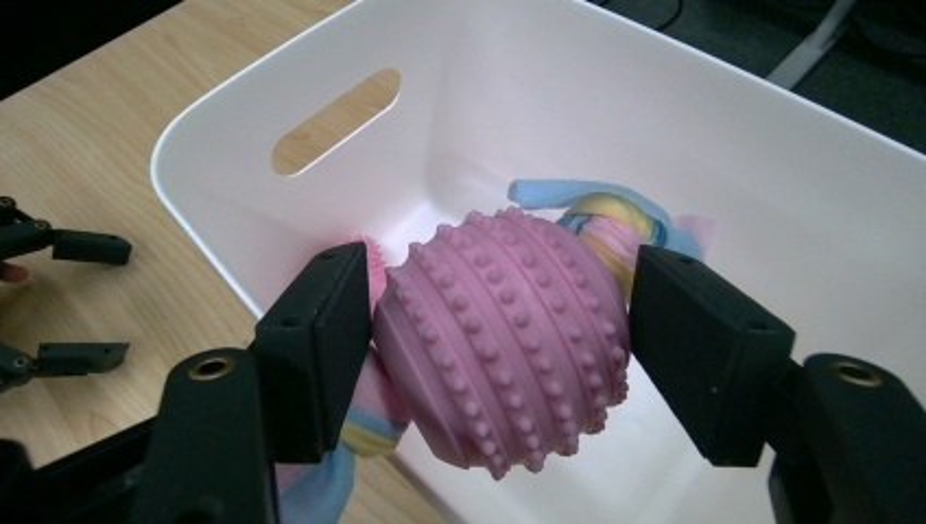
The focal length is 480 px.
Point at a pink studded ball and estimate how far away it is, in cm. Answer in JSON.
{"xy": [503, 339], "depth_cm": 8.6}
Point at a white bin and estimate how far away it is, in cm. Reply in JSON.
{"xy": [765, 173], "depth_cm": 19.4}
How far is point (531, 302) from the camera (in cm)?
8.8
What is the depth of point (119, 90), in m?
0.411
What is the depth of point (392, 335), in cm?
9.3
